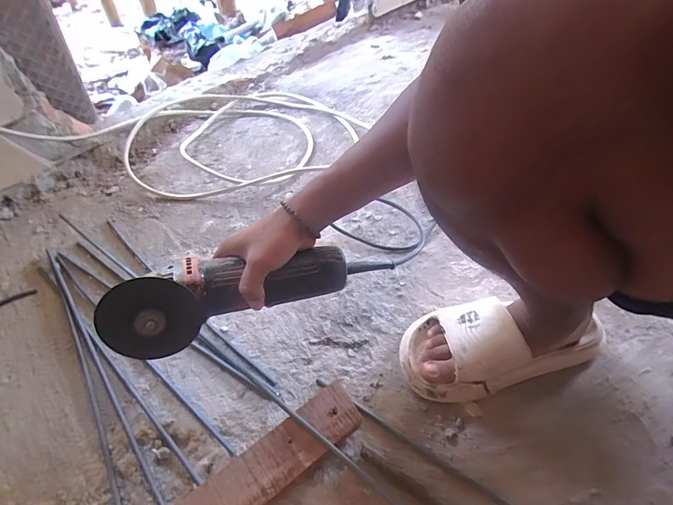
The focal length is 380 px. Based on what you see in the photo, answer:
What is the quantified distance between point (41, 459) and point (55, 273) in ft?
0.976

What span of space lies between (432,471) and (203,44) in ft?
4.280

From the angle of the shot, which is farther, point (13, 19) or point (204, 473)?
point (13, 19)

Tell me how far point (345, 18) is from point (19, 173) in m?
0.966

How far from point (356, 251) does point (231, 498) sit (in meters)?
0.396

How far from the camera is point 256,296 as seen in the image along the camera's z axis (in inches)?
16.03

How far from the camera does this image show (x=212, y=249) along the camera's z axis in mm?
644

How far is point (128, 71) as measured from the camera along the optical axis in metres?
1.323

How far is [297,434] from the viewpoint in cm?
41.2

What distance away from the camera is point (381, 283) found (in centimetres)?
59.7

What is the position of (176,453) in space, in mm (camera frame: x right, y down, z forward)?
(-193, 243, 439)

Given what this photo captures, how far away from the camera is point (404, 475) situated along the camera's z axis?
424 millimetres

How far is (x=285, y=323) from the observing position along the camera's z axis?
1.801 ft

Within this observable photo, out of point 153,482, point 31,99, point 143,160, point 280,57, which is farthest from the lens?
point 280,57

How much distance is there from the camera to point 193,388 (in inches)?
19.20

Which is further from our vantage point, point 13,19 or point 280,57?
point 280,57

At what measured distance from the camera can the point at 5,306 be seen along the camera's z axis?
1.842 feet

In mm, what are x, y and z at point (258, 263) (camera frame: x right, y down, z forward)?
(-83, 12, 399)

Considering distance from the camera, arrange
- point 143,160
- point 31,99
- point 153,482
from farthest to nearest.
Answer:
point 143,160, point 31,99, point 153,482

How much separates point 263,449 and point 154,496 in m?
0.142

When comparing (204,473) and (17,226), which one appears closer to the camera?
(204,473)

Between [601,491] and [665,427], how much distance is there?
12.1cm

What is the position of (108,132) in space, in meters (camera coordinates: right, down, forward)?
(-0.475, -0.249, 0.774)
